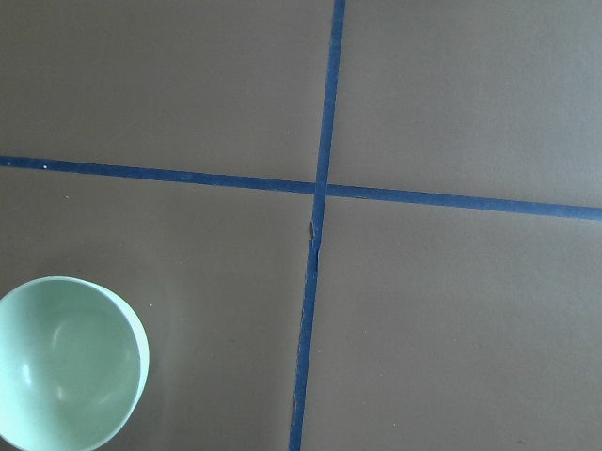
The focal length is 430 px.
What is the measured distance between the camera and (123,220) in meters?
0.391

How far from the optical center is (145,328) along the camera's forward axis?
1.264 feet

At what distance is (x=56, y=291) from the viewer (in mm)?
349

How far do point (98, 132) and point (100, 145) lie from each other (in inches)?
0.49

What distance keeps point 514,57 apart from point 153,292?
377 mm

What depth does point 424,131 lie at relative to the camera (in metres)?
0.378

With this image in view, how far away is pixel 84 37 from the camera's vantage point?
402 millimetres

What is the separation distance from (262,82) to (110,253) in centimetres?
20.6

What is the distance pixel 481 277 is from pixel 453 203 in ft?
0.220

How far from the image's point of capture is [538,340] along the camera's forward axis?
1.192 ft

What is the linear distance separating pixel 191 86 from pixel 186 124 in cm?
3.5

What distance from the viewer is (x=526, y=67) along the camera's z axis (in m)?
0.375

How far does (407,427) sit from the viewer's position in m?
0.366

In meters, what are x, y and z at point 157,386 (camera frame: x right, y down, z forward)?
(-0.127, 0.143, 0.382)

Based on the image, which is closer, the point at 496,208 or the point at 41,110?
the point at 496,208

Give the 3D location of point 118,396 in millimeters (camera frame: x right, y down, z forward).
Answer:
(-156, 147, 369)

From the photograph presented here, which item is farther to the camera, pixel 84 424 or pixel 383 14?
pixel 383 14

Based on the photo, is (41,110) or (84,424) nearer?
(84,424)

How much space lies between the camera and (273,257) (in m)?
0.381

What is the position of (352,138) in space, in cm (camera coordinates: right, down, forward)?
(4.4, -7.5, 38.2)

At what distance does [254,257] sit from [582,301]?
27.9cm
